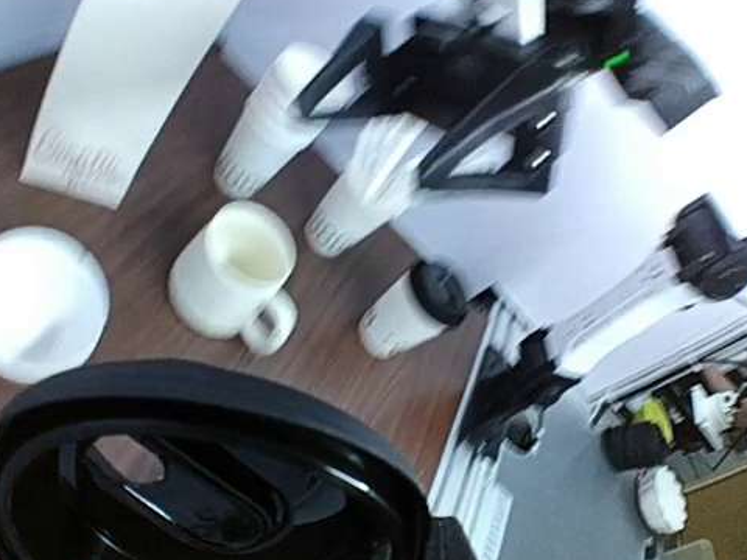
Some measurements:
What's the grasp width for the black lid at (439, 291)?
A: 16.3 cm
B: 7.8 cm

B

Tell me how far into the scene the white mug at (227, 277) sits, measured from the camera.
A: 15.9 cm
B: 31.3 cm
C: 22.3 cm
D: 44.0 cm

D

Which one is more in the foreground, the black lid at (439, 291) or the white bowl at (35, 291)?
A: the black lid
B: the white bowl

B

